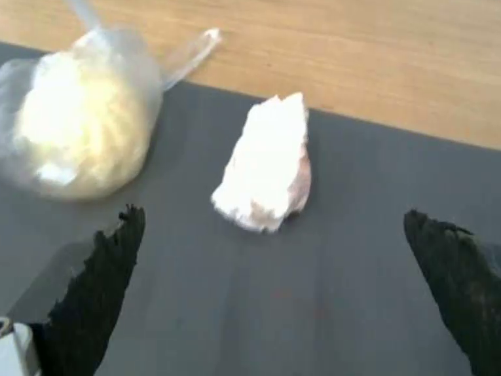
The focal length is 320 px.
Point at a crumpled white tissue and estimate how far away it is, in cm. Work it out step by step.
Pixel: (266, 164)
Edge pixels: (236, 144), (311, 178)
Size in pixels = sqrt((311 - 236)^2 + (178 - 144)^2) = 82 px
Physical size: about 5.4 cm
Depth = focal length * physical size / size in pixels = 320 * 5.4 / 82 = 21.1 cm
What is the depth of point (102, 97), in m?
0.20
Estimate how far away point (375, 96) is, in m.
0.31
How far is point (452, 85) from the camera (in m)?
0.34
